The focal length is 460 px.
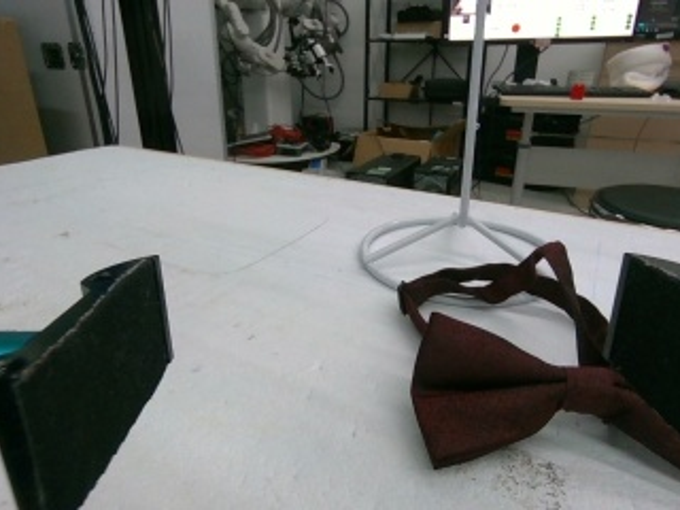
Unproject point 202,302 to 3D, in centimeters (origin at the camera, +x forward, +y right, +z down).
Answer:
(26.8, -8.0, 2.8)

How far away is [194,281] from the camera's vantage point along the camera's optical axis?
11.52 inches

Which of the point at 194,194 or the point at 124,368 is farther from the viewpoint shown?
the point at 194,194

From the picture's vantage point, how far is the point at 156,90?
139.7 cm

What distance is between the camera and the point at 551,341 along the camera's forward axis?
0.761ft

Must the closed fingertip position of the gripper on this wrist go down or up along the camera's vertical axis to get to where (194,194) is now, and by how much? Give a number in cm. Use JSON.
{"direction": "up", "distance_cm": 6.8}

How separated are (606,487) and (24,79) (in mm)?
2223

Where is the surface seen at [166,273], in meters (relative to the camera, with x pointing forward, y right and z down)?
(0.303, -0.114, 0.012)

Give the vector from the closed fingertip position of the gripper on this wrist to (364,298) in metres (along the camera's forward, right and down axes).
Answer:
(0.159, 0.006, 0.019)

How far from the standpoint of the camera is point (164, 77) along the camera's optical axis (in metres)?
1.41

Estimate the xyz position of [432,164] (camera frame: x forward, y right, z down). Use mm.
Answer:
(1847, 368, -361)

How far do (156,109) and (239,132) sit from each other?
1.73 m

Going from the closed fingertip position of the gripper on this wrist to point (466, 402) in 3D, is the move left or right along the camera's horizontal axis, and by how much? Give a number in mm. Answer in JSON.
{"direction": "right", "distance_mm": 37}

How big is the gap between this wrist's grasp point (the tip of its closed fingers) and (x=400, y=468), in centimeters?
8.5

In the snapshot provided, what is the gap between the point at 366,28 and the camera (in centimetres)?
313.0

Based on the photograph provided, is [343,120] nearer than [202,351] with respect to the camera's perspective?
No

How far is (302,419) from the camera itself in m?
0.18

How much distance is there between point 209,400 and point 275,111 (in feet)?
10.32

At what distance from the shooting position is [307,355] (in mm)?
221

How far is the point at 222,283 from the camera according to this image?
288 mm

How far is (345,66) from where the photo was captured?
10.937ft

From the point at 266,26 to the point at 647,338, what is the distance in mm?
3134

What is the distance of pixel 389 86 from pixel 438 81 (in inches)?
12.86

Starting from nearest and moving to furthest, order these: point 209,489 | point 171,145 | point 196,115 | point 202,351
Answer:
point 209,489
point 202,351
point 171,145
point 196,115

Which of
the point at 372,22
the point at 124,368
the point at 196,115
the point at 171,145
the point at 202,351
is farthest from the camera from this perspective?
the point at 372,22

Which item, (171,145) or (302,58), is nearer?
(171,145)
